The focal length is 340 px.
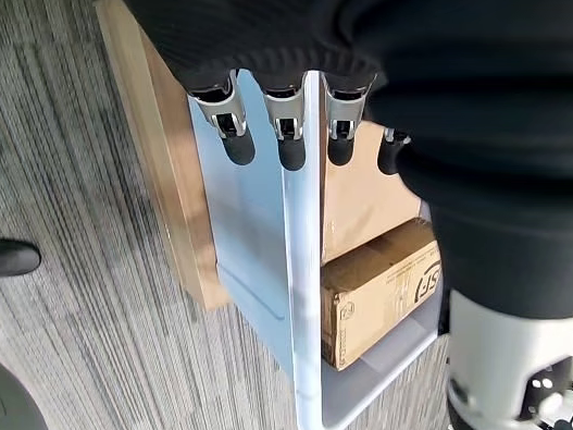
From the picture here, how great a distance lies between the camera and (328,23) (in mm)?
65

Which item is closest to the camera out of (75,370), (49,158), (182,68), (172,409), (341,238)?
(182,68)

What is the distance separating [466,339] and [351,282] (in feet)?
1.07

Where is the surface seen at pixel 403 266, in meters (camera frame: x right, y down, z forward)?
(0.153, 0.067, 0.429)

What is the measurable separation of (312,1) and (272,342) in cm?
40.5

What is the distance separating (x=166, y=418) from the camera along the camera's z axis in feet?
2.67

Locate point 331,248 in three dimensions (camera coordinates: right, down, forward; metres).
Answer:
(0.050, 0.038, 0.373)

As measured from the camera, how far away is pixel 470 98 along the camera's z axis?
0.05m

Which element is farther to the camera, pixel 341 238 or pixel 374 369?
pixel 374 369

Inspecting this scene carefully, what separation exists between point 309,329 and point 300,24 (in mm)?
265

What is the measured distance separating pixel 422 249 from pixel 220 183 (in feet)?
0.91

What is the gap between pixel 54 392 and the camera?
62.5cm

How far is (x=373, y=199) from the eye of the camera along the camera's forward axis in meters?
0.38

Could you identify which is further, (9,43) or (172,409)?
(172,409)

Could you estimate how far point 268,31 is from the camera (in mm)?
76

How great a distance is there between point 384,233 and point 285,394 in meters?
0.86

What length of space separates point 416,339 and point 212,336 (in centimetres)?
50.2

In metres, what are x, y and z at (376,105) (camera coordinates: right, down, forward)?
(0.018, -0.021, 0.067)

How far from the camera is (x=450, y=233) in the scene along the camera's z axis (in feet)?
0.21

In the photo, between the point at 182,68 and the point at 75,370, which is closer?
the point at 182,68

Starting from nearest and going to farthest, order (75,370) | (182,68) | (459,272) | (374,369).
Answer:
(459,272)
(182,68)
(374,369)
(75,370)

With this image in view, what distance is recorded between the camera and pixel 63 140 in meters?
0.51

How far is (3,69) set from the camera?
1.485 feet
